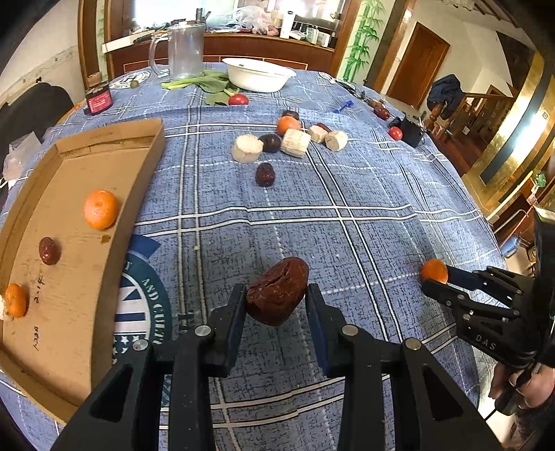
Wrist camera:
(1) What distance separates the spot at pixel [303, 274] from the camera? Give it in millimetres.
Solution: 120 millimetres.
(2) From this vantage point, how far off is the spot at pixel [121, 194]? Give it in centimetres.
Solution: 17.6 centimetres.
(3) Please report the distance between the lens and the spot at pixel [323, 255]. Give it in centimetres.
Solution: 18.2 centimetres.
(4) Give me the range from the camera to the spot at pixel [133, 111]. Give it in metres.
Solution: 0.272 metres.
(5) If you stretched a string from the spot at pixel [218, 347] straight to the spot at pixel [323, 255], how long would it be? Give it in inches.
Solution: 5.1 inches.
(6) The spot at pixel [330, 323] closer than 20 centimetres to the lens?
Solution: Yes.
